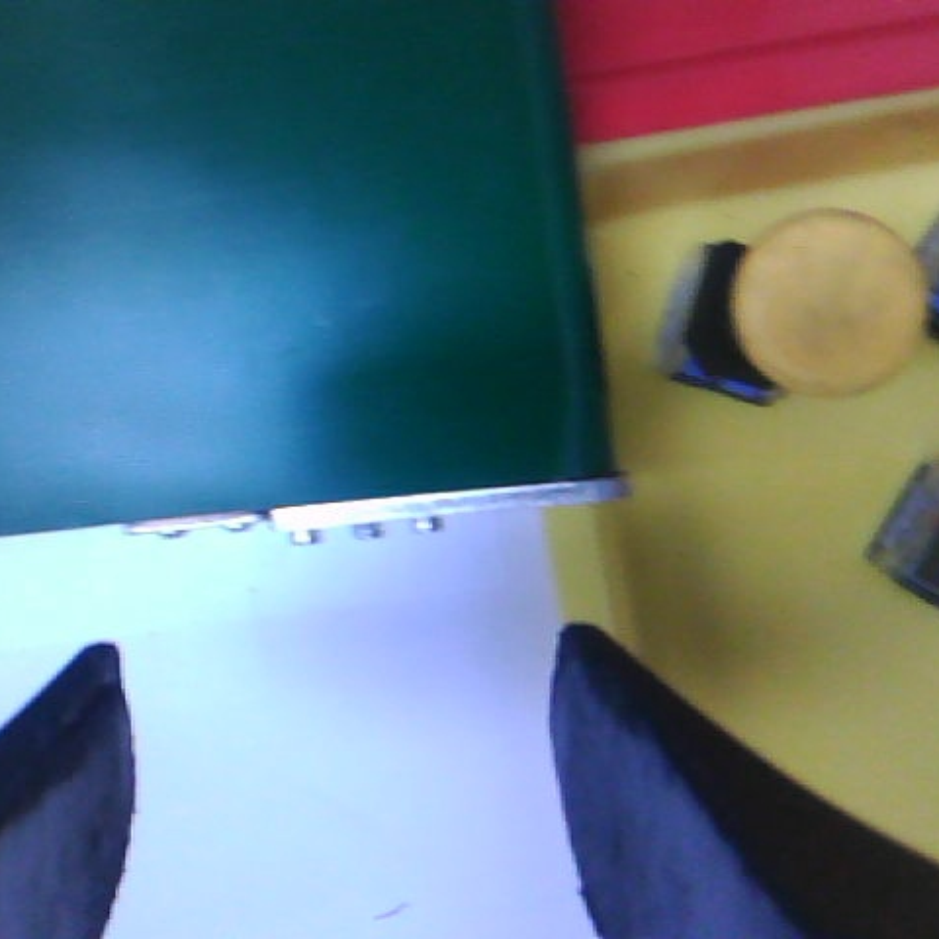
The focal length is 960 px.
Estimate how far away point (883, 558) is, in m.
0.271
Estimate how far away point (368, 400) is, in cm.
21.3
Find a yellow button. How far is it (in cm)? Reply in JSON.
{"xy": [828, 304], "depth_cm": 20.0}
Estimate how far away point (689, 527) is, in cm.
27.9
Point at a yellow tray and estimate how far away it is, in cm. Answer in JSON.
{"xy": [732, 576], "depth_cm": 28.0}
